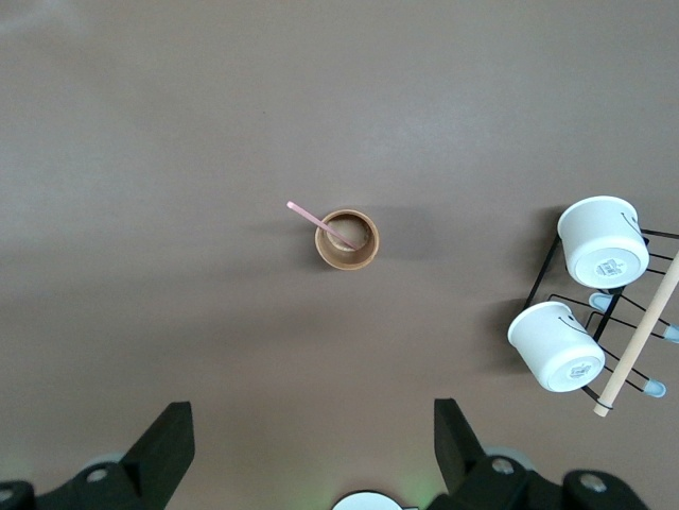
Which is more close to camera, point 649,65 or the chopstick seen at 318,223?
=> The chopstick seen at 318,223
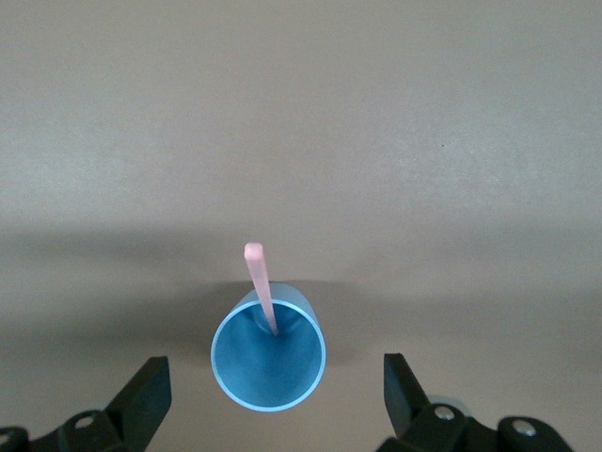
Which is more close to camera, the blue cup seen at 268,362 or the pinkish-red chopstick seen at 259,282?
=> The pinkish-red chopstick
